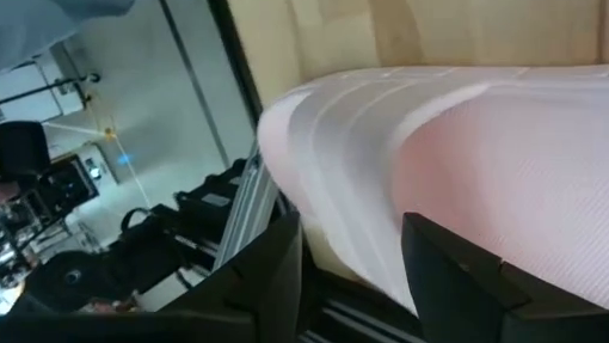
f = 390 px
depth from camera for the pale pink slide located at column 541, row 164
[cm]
13.8 cm
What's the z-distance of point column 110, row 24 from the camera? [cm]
243.5 cm
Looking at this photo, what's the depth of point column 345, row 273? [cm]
27.6 cm
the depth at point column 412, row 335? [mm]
232 mm
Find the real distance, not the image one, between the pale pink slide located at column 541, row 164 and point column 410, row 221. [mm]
75 mm
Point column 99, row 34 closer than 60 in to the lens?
Nope
